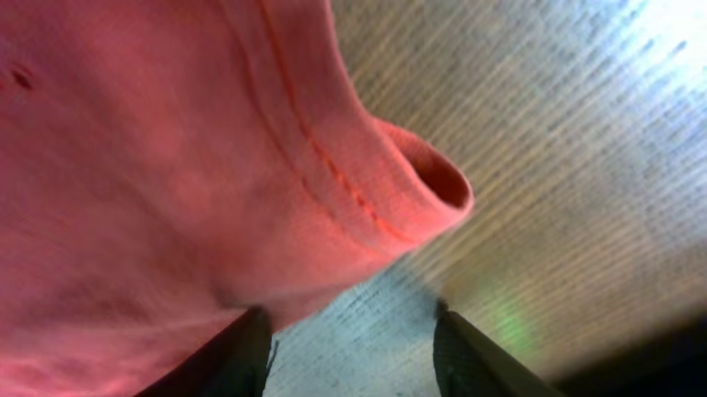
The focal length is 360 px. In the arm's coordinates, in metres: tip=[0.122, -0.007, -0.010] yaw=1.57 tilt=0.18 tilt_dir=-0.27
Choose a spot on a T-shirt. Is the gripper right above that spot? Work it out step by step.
T-shirt: at (214, 193)
Where the gripper would land: (350, 315)
Error right in the picture ≈ -0.028 m
Error up in the picture ≈ 0.040 m
Picture right, in the arm's axes = (cos(yaw), sin(yaw)) = (cos(1.57), sin(1.57)) = (0.001, 1.000)
Picture up, in the arm's axes = (-sin(yaw), cos(yaw)) = (-1.000, 0.001)
Move = error right × picture right + error up × picture up = -0.028 × (0.001, 1.000) + 0.040 × (-1.000, 0.001) = (-0.040, -0.028) m
Target = tip + move = (0.122, -0.007) + (-0.040, -0.028) = (0.082, -0.035) m
Length of the move = √((-0.040)² + (-0.028)²) = 0.049 m
Lined up (within 0.02 m)? 0.049 ≥ 0.02, so no
